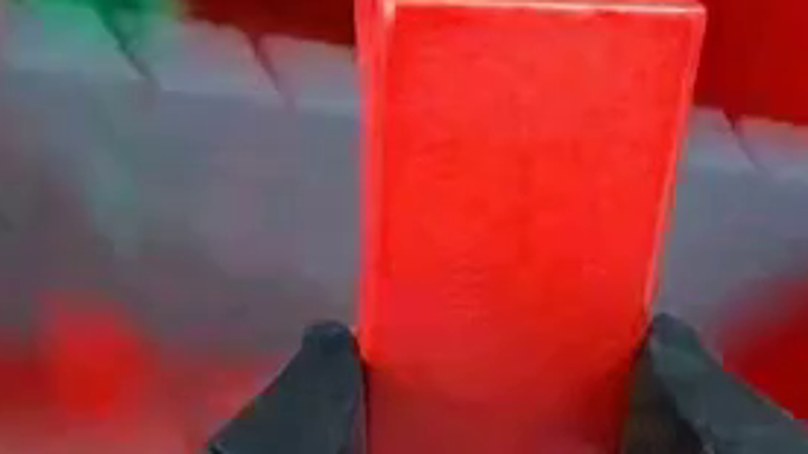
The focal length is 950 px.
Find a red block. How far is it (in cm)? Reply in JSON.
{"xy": [528, 48], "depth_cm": 8.6}
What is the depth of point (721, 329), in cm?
35.8
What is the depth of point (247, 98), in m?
0.22
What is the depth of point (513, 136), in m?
0.09
